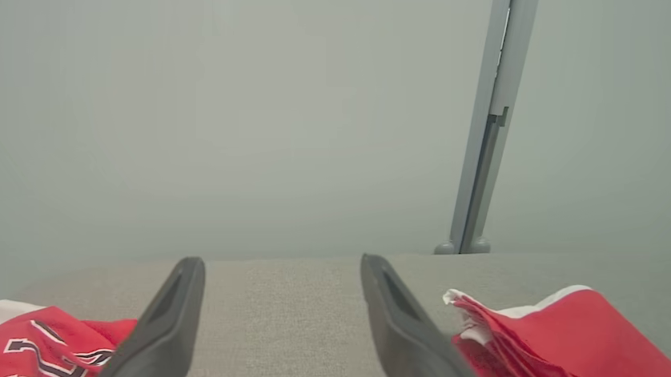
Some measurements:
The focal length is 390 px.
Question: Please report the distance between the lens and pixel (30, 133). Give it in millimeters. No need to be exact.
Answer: 612

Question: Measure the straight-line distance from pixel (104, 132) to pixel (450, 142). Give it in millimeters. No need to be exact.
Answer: 601

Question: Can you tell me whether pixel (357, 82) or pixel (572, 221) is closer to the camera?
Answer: pixel (357, 82)

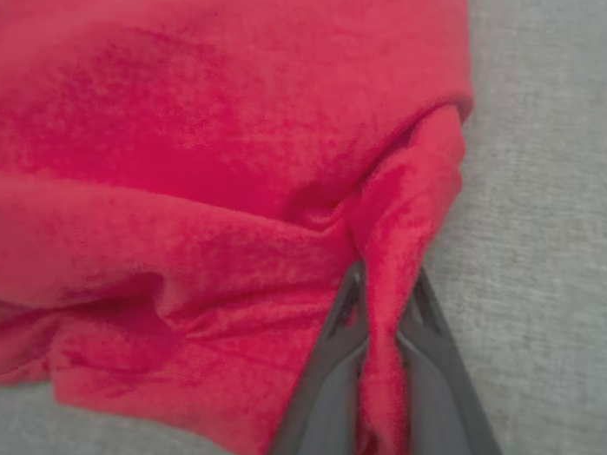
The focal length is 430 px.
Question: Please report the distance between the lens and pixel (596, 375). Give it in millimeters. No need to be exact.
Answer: 81

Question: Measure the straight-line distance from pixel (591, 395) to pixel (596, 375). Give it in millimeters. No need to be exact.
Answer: 4

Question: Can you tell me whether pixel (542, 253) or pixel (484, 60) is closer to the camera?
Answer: pixel (542, 253)

